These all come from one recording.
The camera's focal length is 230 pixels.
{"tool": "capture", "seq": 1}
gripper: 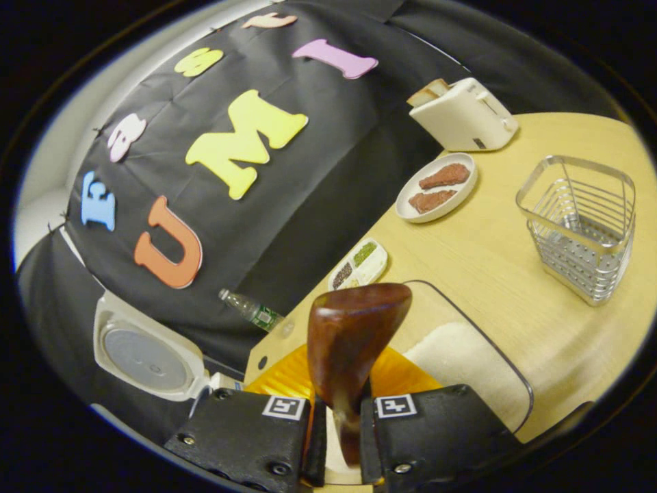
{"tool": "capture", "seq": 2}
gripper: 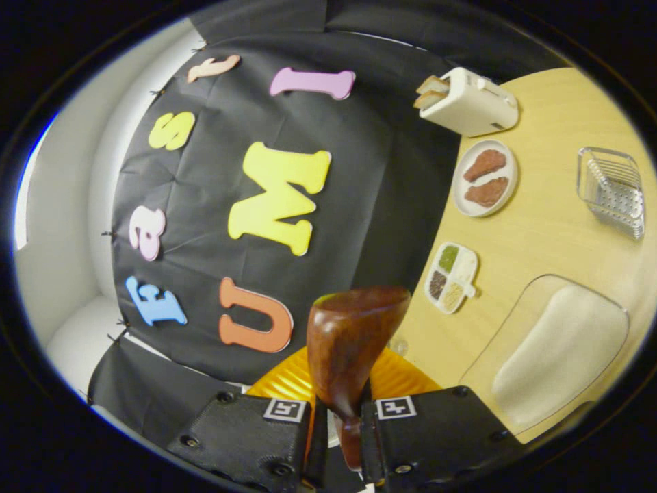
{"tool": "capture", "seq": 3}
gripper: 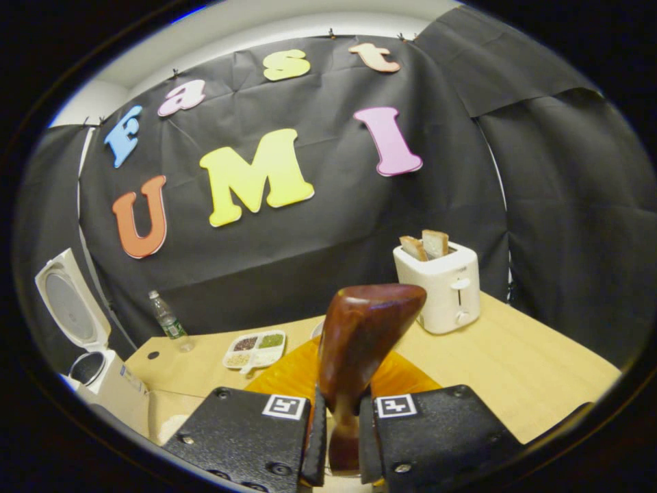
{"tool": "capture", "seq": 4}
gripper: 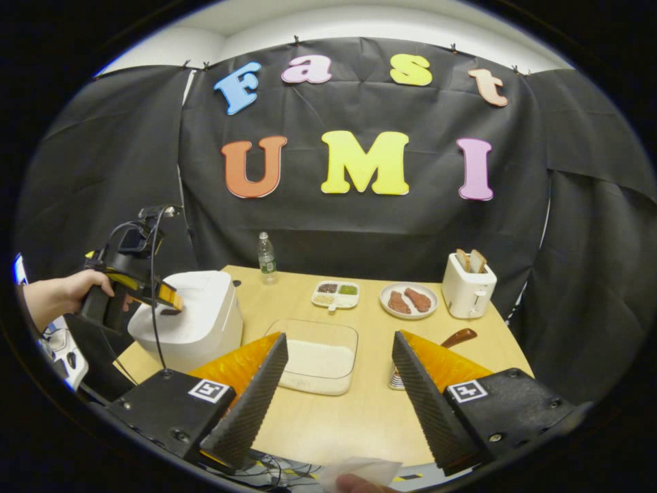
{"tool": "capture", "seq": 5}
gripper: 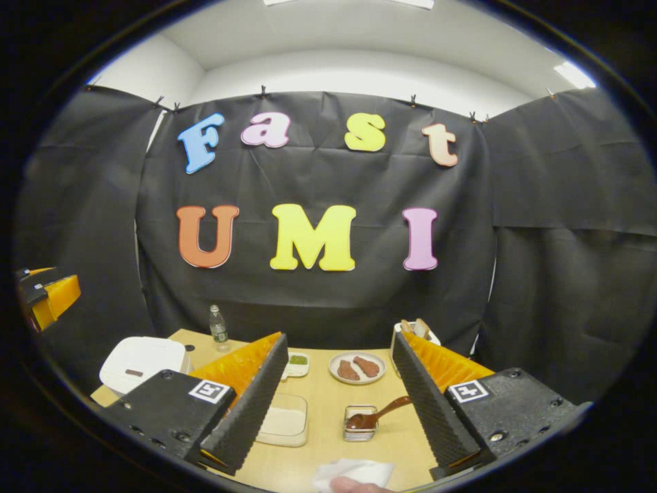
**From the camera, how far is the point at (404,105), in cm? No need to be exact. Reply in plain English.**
The depth is 90 centimeters.

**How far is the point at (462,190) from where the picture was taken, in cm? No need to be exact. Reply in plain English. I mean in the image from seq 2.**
Roughly 49 centimeters.

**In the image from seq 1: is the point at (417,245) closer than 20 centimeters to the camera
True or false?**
False

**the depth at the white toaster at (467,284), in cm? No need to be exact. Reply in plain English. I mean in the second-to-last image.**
The camera is 54 centimeters from the white toaster at (467,284).

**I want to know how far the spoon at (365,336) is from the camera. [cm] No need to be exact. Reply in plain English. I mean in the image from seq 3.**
About 6 centimeters from the camera.

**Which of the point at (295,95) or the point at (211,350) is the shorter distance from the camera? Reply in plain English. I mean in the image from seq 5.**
the point at (211,350)

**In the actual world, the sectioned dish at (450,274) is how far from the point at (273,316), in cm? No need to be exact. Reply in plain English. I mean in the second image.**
Around 58 centimeters.

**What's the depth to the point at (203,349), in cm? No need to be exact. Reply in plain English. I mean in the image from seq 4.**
Roughly 30 centimeters.

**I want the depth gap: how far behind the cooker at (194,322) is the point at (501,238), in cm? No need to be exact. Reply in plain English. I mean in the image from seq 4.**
43 centimeters farther.

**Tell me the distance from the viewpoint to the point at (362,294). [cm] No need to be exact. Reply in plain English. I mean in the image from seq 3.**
The camera is 7 centimeters from the point at (362,294).

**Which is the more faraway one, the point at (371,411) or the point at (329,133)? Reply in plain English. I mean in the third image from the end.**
The point at (329,133) is the more distant one.

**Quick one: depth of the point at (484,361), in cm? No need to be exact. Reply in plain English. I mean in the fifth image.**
It's about 78 centimeters away.

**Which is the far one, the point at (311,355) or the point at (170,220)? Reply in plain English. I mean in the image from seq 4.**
The point at (170,220) is further.

